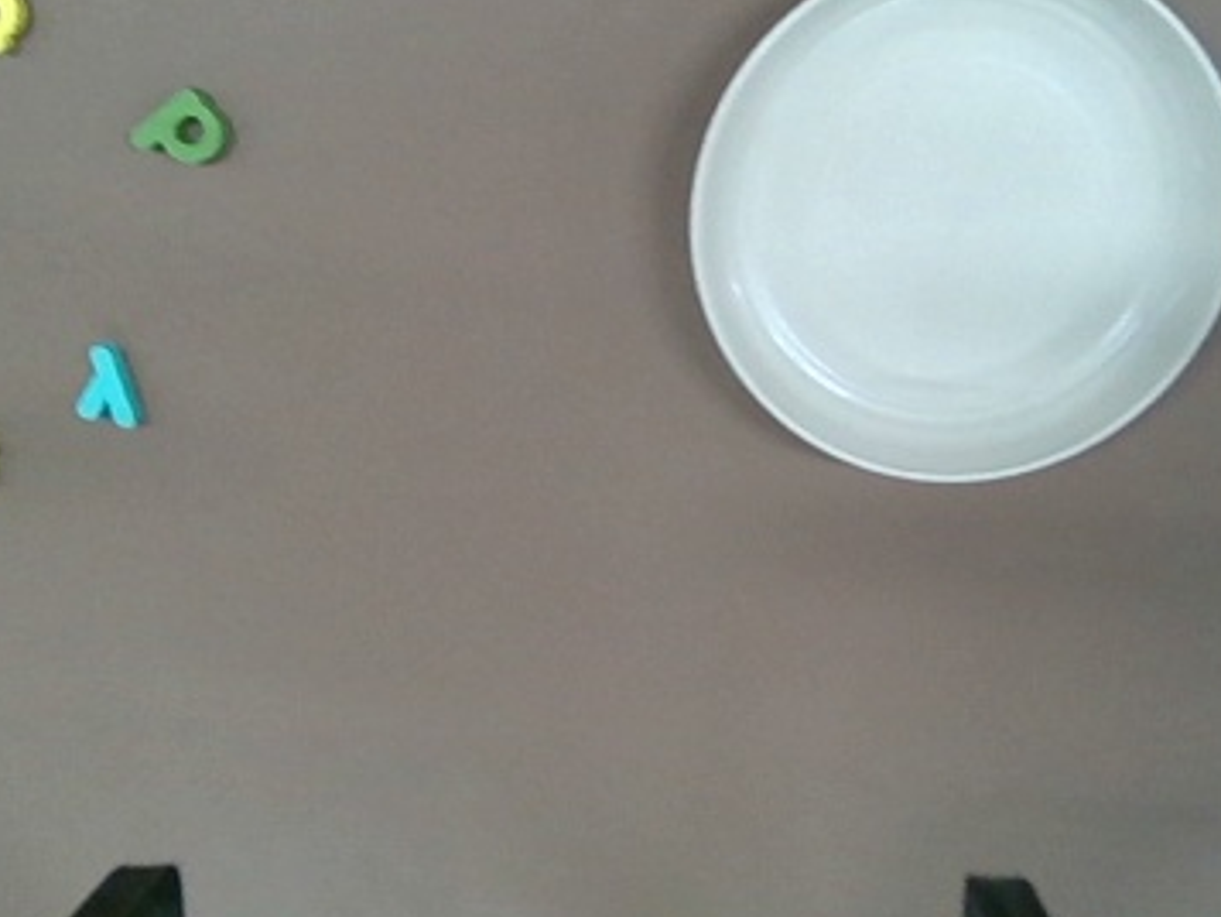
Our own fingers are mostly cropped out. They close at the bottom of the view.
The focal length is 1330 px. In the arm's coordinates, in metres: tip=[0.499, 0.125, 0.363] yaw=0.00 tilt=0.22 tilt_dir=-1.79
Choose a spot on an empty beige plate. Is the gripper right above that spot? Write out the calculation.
Empty beige plate: at (966, 207)
Where the gripper would land: (678, 267)
Error right in the image: about 0.109 m
Error up in the image: about 0.025 m
Image right, in the arm's axes = (cos(yaw), sin(yaw)) = (cos(0.00), sin(0.00)) = (1.000, 0.000)
Image up, in the arm's axes = (-sin(yaw), cos(yaw)) = (0.000, 1.000)
Move = error right * image right + error up * image up = 0.109 * (1.000, 0.000) + 0.025 * (0.000, 1.000) = (0.109, 0.025) m
Goal = tip + move = (0.499, 0.125) + (0.109, 0.025) = (0.608, 0.150) m
Distance to move = sqrt(0.109^2 + 0.025^2) = 0.112 m
Lined up (within 0.02 m)? 0.112 >= 0.02, so no
